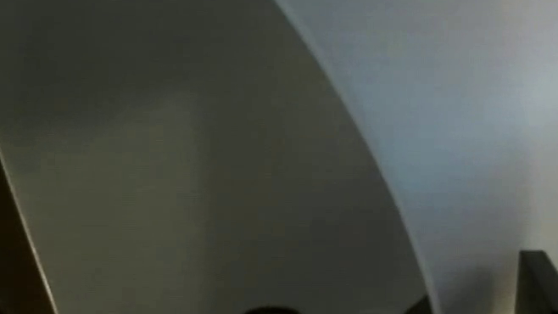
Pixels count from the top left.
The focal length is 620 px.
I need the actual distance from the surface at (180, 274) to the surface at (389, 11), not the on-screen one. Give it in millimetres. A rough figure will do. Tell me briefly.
I'd say 155 millimeters.
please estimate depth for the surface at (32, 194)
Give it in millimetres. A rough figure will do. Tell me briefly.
It's 249 millimeters away.
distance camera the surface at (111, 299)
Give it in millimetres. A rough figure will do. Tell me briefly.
That's 254 millimeters.
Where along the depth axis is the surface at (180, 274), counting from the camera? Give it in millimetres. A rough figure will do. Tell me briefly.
The surface at (180, 274) sits about 256 millimeters away.
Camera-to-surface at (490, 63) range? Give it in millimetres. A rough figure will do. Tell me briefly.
Around 155 millimeters.
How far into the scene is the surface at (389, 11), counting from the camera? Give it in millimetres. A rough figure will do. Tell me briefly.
Maybe 139 millimeters.
